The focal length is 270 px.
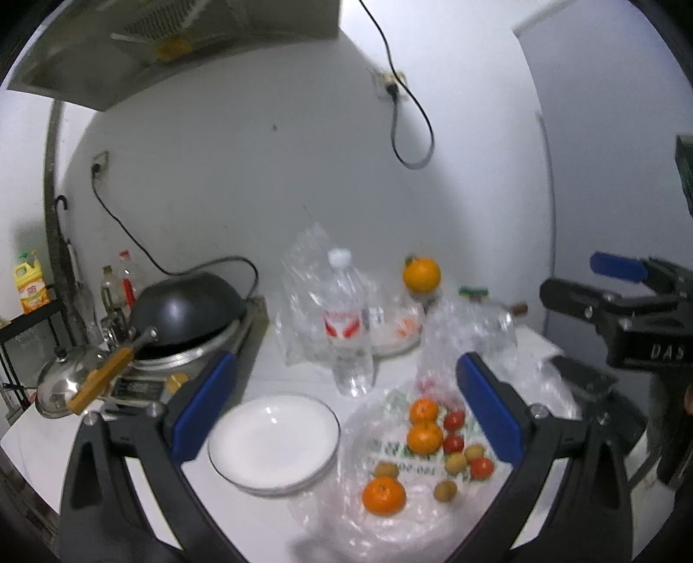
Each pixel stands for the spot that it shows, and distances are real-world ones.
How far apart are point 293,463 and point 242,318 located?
14.56 inches

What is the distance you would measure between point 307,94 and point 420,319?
0.65 meters

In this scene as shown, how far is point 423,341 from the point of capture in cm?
38.0

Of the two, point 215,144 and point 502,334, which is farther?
point 215,144

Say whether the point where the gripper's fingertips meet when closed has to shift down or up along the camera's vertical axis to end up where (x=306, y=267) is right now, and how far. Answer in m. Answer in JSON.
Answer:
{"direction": "up", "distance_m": 0.056}

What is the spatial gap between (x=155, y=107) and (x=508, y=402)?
101.6cm

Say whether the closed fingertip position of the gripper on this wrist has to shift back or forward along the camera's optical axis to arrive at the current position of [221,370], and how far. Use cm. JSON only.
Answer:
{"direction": "back", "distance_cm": 3.2}

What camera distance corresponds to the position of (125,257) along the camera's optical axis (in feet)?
1.84

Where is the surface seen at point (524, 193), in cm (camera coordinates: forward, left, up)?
(69.3, -59.6, 28.6)

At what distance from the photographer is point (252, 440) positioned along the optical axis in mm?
306

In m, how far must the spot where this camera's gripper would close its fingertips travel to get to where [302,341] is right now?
0.39

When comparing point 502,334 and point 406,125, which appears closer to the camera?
point 502,334

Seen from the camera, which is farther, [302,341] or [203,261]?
[203,261]

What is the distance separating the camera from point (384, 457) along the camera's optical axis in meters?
0.27

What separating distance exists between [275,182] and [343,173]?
0.18 m

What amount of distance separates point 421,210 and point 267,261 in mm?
446

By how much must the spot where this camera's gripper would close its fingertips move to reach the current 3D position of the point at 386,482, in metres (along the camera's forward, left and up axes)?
(0.073, -0.042, -0.165)

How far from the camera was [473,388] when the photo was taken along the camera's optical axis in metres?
0.09

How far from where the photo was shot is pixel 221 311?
508 mm

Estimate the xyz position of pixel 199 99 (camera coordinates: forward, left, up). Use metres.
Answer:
(0.568, 0.433, 0.540)

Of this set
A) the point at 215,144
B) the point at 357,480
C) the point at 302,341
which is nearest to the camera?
the point at 357,480

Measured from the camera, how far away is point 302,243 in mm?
530

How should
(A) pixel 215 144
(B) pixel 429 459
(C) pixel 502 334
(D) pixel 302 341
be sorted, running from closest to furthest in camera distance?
1. (B) pixel 429 459
2. (C) pixel 502 334
3. (D) pixel 302 341
4. (A) pixel 215 144

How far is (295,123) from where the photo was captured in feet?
2.02

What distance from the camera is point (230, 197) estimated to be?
65.5 centimetres

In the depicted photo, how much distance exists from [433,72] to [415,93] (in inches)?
4.54

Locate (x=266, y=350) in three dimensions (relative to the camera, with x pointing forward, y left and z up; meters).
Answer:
(0.584, 0.182, -0.163)
